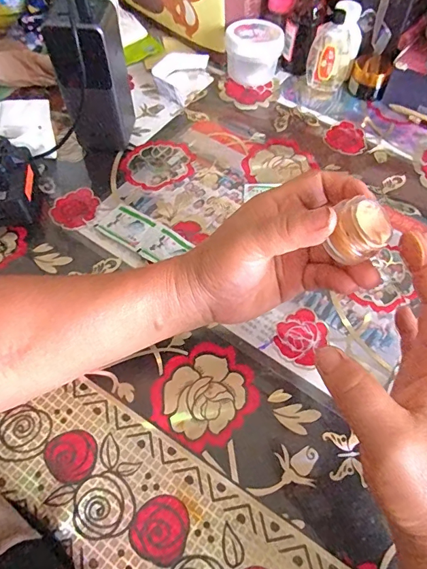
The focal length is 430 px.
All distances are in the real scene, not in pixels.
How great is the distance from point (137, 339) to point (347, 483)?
6.71 inches

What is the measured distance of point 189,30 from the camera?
524 mm

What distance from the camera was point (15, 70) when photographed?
48.5 cm

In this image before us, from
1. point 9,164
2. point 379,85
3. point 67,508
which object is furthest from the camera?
point 379,85

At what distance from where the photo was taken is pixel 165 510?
0.906 ft

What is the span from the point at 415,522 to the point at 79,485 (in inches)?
7.91

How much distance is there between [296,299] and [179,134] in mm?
237

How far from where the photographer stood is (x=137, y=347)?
296 millimetres

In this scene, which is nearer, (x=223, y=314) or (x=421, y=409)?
(x=421, y=409)

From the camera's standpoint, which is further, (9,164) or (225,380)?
(9,164)

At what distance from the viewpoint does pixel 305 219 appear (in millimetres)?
223

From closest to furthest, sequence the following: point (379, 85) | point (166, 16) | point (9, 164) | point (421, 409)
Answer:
point (421, 409), point (9, 164), point (379, 85), point (166, 16)

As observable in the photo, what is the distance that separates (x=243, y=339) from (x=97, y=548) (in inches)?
6.67

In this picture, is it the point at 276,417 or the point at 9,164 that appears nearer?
the point at 276,417

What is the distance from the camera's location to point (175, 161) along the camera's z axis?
0.45m

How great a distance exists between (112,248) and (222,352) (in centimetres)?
14.1

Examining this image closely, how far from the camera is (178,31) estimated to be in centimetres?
54.8

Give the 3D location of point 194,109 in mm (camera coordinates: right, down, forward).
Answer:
(-22, -203, 492)

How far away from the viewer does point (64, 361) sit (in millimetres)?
274

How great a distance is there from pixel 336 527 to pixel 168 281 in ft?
0.62

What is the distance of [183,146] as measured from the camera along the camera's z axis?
0.46 meters

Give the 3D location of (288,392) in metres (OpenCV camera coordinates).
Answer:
(0.056, 0.080, 0.317)

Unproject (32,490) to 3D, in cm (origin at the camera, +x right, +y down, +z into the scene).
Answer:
(-11.8, 13.5, 28.3)
